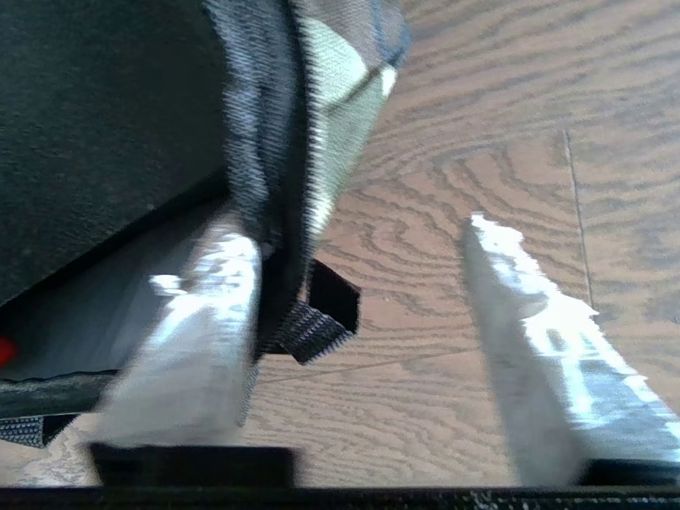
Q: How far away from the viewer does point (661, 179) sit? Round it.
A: About 10 inches
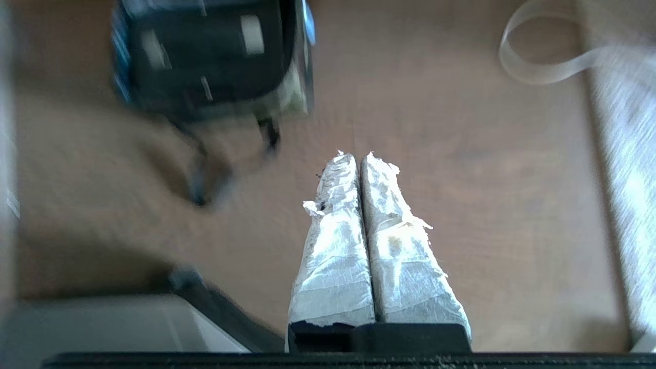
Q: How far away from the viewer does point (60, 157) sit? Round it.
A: About 28 inches
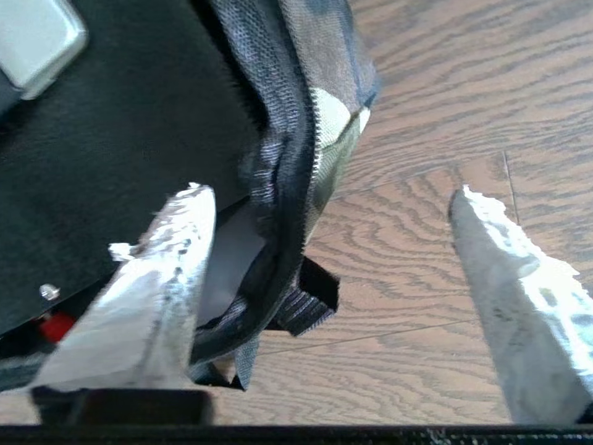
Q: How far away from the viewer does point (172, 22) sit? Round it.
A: About 5 inches
